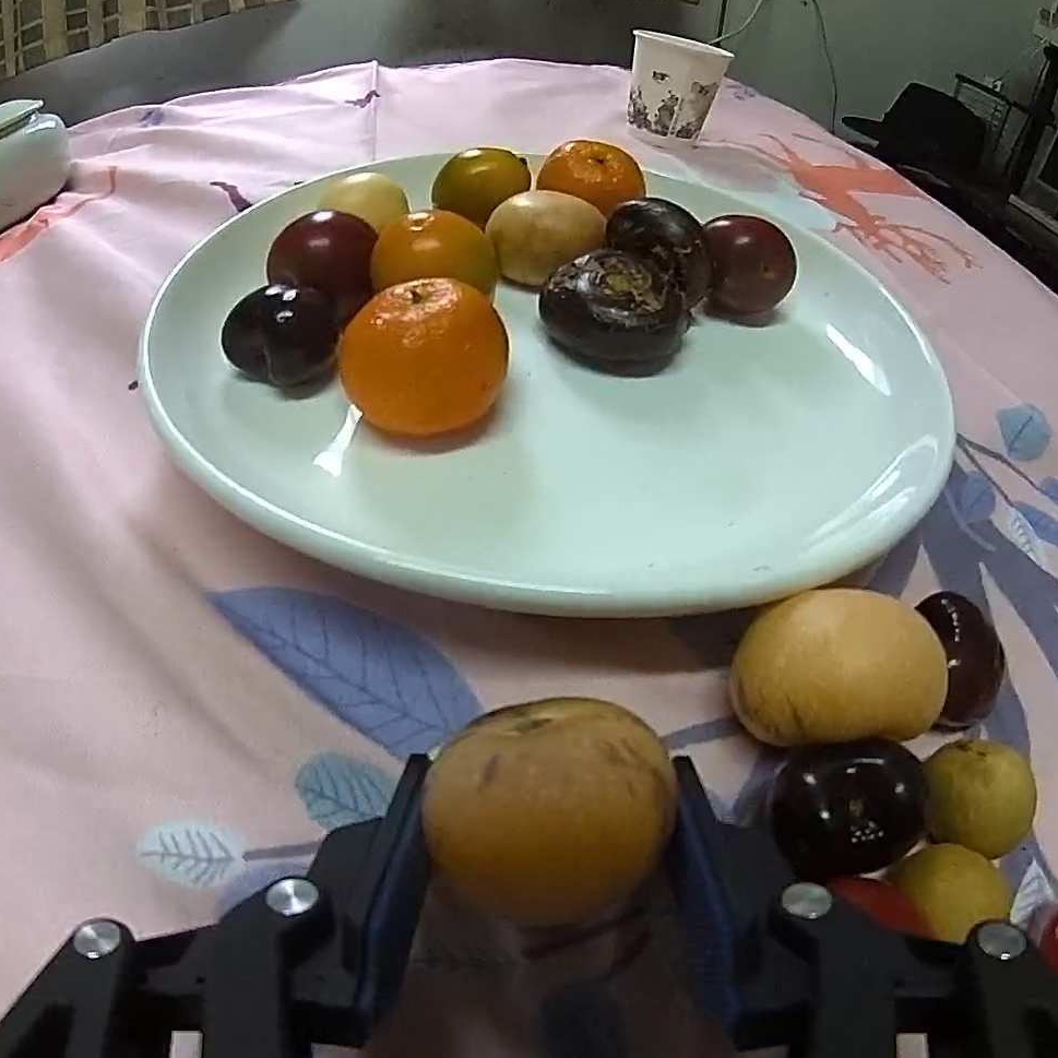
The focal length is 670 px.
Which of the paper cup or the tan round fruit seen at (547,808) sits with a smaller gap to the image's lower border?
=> the tan round fruit
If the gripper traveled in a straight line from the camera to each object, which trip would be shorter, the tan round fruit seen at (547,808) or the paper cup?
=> the tan round fruit
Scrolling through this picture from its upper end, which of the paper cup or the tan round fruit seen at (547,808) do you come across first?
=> the paper cup
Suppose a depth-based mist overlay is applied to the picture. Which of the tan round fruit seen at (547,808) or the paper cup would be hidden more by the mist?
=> the paper cup
